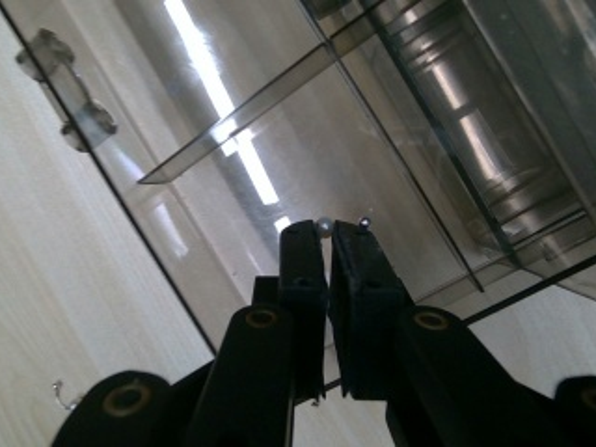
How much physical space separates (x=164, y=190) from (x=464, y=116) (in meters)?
0.12

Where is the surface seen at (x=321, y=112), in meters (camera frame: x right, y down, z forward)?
(0.008, -0.041, 0.150)

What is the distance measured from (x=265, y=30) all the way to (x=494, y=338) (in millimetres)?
142

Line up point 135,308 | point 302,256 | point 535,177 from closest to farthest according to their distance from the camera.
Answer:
1. point 302,256
2. point 535,177
3. point 135,308

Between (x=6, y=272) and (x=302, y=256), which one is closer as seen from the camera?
(x=302, y=256)

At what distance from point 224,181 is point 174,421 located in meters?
0.11

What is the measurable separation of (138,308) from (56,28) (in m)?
0.12

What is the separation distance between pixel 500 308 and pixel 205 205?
0.12 metres

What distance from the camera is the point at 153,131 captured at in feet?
0.52

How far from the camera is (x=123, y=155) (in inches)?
6.25

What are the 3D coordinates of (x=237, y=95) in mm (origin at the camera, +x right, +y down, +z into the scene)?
(-23, -49, 153)

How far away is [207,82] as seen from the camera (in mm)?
154

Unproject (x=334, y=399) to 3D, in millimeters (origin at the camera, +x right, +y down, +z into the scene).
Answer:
(14, 69, 160)

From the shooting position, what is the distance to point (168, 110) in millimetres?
156

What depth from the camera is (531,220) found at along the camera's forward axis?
146 millimetres

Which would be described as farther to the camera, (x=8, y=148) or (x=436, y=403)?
(x=8, y=148)

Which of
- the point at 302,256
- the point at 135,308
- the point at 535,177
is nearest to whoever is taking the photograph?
the point at 302,256

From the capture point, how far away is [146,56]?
0.15 m

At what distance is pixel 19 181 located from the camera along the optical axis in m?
0.17

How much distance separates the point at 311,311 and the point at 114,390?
0.114 feet

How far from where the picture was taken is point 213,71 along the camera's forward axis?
153 mm

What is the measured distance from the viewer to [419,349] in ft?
0.20
